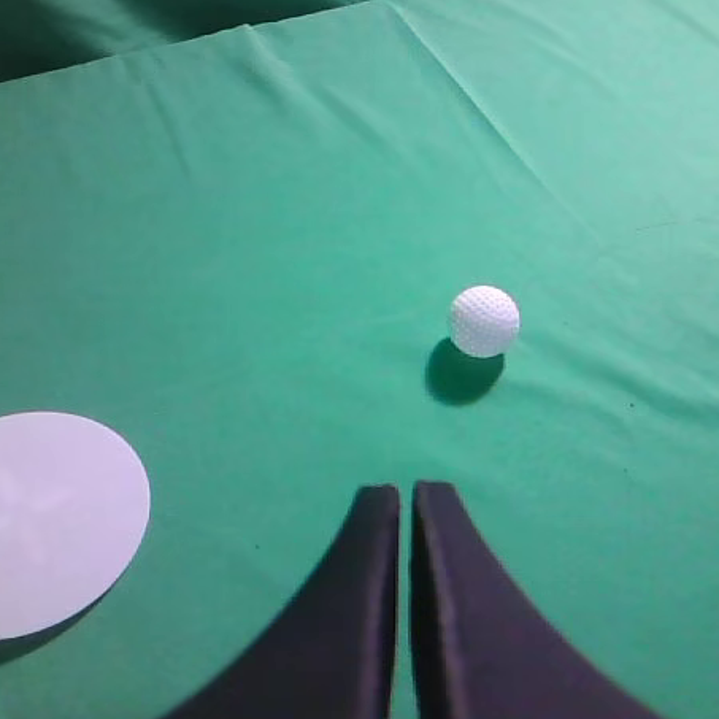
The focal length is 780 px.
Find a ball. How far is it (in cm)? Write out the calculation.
Position in the image: (484, 313)
Edges: (449, 321), (519, 321)
Apparent size = 519 - 449 = 70 px
Physical size: about 3.8 cm
Depth = focal length * physical size / apparent size = 780 * 3.8 / 70 = 42.3 cm
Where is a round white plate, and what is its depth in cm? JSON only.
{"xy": [19, 519], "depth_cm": 37.6}
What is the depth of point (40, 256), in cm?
50.5
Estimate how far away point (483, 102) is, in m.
0.611
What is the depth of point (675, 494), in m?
0.387
